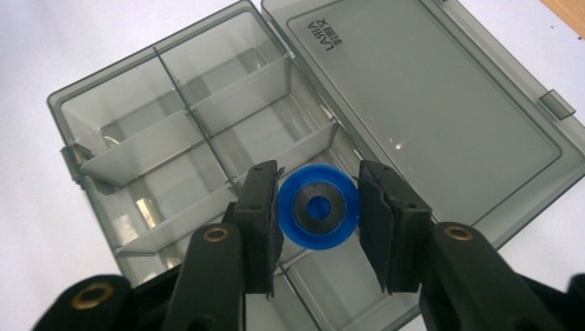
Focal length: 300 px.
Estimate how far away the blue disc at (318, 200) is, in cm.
9.1
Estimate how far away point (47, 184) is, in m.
0.193
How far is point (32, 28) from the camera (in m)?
0.228
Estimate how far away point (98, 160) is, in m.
0.155
